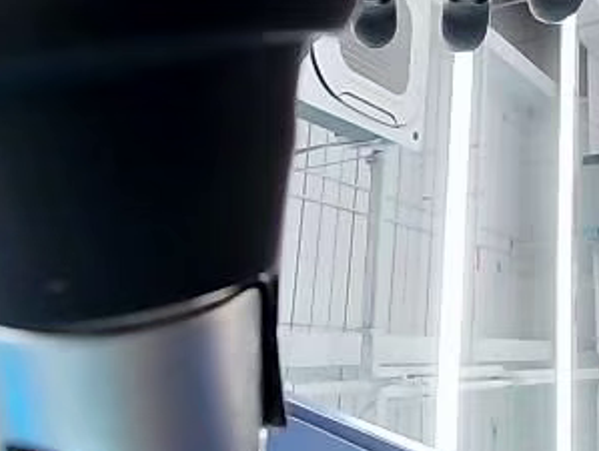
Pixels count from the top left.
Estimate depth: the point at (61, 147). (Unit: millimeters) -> 59 millimeters.
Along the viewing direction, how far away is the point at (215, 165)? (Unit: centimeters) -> 6.5 centimeters.
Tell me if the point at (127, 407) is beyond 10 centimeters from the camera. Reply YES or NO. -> NO.
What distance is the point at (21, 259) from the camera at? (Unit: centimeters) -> 6.6 centimeters.
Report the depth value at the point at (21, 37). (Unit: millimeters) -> 55 millimeters.
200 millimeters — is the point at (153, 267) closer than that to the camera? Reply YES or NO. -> YES.
